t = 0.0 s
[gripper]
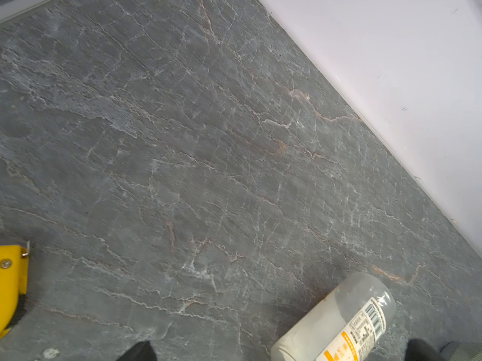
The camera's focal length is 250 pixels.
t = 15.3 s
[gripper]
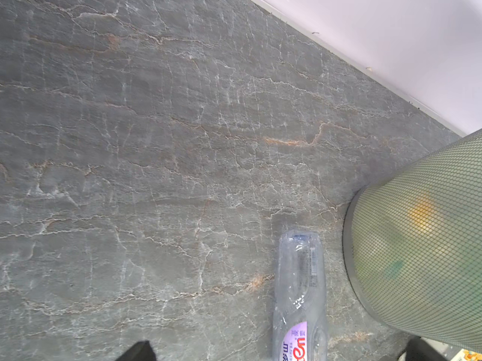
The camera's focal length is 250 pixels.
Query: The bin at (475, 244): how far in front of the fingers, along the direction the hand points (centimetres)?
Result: 11.5 cm.
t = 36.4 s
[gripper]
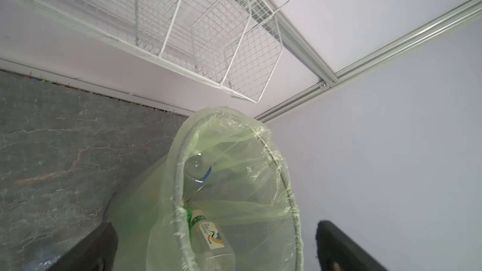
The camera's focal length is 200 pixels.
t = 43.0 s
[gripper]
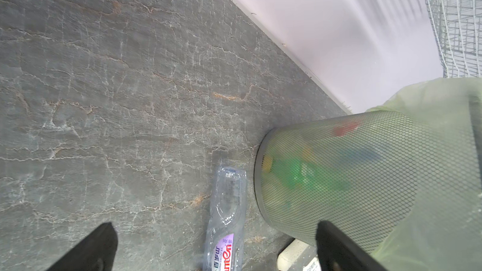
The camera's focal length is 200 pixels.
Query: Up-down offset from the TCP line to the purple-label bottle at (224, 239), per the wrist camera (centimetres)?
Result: 17.9 cm down.
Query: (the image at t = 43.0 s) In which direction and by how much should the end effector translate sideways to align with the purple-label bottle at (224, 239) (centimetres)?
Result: 2.0 cm to the right.
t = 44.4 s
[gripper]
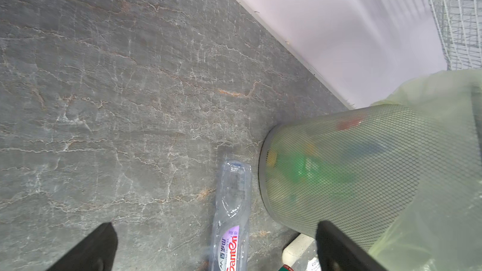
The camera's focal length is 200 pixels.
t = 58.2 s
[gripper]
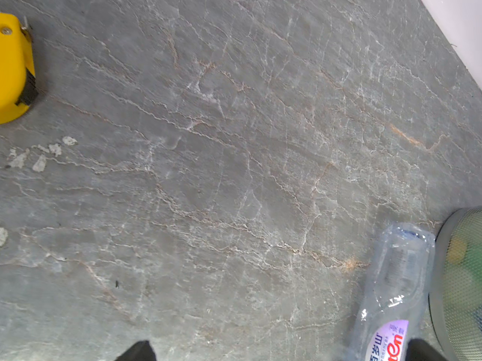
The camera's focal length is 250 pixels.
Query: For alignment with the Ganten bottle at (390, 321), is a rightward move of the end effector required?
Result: Yes.
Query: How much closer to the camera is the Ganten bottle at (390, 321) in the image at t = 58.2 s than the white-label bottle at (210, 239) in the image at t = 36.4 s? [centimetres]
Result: 14.7 cm.
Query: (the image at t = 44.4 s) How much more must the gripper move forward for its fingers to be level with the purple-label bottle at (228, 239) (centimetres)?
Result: 12.5 cm.
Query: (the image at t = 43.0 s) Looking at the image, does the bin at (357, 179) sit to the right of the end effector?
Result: Yes.
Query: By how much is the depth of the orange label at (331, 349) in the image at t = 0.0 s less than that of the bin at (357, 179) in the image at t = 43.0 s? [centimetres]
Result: 6.8 cm.
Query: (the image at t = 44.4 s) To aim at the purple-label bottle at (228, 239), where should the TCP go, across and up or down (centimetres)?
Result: 2.6 cm to the right, then 18.2 cm down.
